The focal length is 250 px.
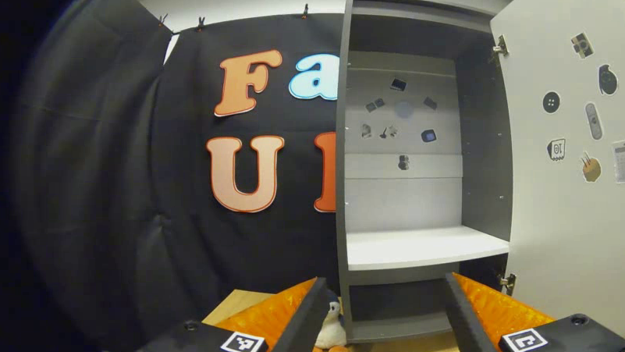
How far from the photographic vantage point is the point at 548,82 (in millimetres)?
249

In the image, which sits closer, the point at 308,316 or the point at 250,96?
the point at 308,316

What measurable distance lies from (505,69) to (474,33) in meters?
0.152

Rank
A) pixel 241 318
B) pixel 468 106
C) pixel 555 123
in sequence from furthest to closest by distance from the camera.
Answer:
pixel 468 106 → pixel 555 123 → pixel 241 318

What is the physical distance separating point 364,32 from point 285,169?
56.7cm

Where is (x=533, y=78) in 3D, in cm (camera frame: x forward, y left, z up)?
(28.6, -38.7, 20.8)

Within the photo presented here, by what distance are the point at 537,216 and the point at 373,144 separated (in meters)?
0.475

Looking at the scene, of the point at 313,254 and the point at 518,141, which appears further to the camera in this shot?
the point at 313,254

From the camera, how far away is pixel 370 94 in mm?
690

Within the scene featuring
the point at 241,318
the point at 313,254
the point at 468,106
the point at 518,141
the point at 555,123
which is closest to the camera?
the point at 241,318

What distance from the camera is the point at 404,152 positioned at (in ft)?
2.176

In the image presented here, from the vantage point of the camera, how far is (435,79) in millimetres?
665

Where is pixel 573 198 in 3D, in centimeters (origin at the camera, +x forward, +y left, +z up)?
(21.2, -37.0, -4.6)

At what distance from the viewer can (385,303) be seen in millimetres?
550

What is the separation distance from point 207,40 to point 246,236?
1.017 metres

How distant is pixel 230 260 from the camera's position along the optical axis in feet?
3.008

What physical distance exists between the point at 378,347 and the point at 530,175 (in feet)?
1.976

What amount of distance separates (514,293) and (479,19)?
2.424 feet

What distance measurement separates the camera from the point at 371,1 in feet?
1.407

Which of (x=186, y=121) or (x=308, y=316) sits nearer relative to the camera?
(x=308, y=316)

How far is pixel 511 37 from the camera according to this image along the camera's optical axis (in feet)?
1.057

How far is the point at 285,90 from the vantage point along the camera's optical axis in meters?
0.913

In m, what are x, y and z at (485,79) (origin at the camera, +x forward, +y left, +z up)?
(0.471, -0.420, 0.283)
